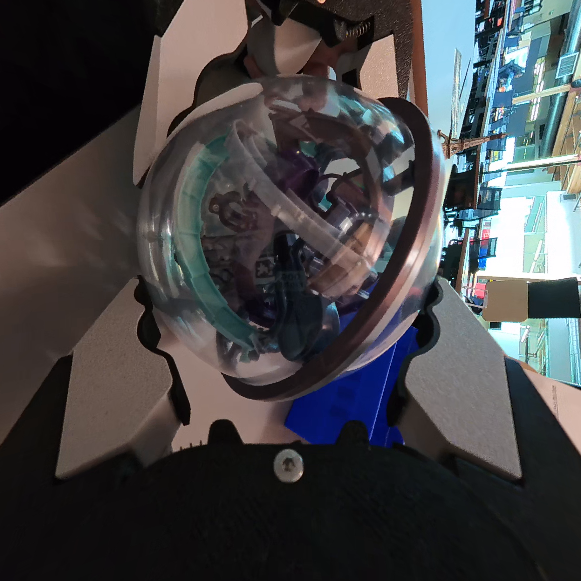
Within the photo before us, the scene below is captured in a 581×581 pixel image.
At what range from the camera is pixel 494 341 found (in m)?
0.084

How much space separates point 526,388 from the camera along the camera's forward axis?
0.070m

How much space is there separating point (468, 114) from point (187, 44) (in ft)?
16.092

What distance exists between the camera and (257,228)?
0.091 metres

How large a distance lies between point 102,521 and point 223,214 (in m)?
0.085

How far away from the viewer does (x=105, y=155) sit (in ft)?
0.464

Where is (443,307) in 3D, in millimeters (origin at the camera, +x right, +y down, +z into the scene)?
(58, 6, 99)

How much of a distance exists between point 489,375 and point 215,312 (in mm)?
89

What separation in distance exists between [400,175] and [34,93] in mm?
232

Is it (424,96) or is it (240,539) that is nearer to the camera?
(240,539)

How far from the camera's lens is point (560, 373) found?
4487 mm

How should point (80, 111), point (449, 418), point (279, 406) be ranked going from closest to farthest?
point (449, 418) → point (80, 111) → point (279, 406)

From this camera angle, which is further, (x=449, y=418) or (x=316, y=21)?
(x=316, y=21)

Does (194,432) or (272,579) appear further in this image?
(194,432)

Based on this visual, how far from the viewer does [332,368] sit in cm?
8.4

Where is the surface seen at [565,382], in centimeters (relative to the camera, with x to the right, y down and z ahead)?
(52.6, 17.5, 50.0)

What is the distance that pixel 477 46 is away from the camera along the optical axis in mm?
4315

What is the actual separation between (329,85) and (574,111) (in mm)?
7220

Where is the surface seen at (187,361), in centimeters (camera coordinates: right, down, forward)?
(-8.0, 5.5, 19.8)

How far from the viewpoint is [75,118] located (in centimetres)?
17.9

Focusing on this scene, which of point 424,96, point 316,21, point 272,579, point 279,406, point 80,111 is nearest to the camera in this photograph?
point 272,579

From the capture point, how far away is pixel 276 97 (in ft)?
0.326
